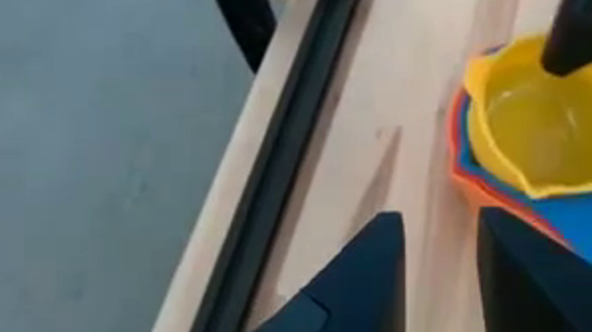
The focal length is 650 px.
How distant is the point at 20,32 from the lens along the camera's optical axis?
60.21 inches

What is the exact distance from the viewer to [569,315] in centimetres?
6.6

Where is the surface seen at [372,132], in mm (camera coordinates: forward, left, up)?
(367, -45, 20)

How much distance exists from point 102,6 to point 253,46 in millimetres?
1173

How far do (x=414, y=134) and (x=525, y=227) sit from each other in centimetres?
27.3

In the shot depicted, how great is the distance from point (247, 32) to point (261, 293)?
182 millimetres

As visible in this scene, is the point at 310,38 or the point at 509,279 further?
the point at 310,38

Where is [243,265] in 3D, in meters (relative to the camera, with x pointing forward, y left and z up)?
(0.336, 0.025, -0.050)

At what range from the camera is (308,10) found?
0.386 metres

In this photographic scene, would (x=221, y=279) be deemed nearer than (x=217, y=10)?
Yes

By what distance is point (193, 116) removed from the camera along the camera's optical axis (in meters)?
1.352

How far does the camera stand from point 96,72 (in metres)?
1.444

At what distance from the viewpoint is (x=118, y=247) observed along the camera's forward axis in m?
1.277

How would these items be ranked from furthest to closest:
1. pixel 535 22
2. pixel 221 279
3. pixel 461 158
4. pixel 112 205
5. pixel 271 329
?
pixel 112 205, pixel 535 22, pixel 221 279, pixel 461 158, pixel 271 329

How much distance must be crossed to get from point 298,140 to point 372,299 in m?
0.288

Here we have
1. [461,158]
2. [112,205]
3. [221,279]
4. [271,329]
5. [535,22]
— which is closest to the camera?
[271,329]

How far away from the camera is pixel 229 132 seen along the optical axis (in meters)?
1.318

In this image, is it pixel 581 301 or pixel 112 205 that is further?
pixel 112 205

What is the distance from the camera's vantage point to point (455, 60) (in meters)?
0.375

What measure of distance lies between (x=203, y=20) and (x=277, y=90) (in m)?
1.118

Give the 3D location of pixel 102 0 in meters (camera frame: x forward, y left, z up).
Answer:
(1.519, 0.439, 0.381)

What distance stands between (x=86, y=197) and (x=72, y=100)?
0.231 meters

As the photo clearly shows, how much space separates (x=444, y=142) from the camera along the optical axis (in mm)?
355
